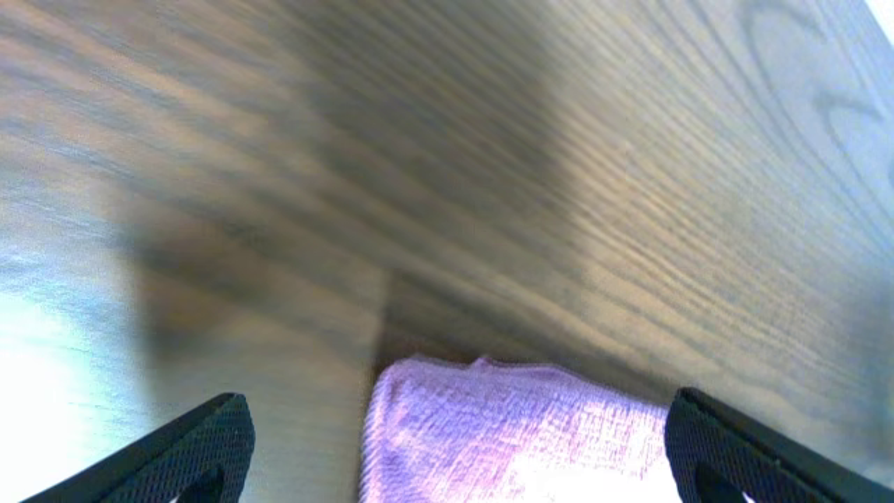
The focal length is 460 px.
Aligning the claw with the cloth located at (489, 431) in the tool frame takes one centimetre right and five centimetres down.
Moving straight along its axis, the tool tip reaches the level of the cloth located at (489, 431) after four centimetres.
